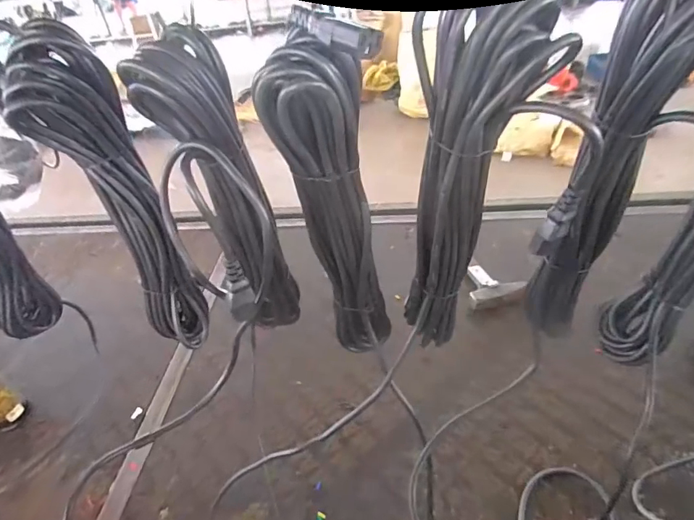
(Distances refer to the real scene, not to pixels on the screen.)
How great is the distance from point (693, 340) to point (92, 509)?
1059 millimetres

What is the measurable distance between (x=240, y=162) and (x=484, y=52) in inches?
8.38

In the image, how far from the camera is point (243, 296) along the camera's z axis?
1.303ft

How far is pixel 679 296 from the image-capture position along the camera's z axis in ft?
1.389

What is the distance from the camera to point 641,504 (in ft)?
2.032

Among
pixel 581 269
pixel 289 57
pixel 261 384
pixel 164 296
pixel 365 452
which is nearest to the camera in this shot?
pixel 289 57

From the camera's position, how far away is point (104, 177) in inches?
15.89

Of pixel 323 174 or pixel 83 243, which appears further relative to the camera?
pixel 83 243

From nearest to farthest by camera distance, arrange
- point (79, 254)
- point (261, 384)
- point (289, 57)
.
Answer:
point (289, 57), point (261, 384), point (79, 254)

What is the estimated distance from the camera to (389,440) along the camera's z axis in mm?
734

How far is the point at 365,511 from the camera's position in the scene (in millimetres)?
650

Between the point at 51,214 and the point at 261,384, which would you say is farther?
the point at 51,214

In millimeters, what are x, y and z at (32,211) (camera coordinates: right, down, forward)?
(-849, -131, 1181)

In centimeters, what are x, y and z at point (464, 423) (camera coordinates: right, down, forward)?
(19.4, 27.2, 73.4)

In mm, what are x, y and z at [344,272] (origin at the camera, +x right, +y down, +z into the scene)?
(-2, 12, 436)

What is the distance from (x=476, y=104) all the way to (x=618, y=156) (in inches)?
5.07

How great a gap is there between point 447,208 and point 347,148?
0.099m

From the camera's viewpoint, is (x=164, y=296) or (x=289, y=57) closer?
(x=289, y=57)

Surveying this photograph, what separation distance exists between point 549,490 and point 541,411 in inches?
4.84

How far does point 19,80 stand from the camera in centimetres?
33.2

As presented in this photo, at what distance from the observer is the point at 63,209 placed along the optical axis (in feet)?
4.215

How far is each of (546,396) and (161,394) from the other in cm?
69.6

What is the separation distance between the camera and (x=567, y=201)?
335 mm
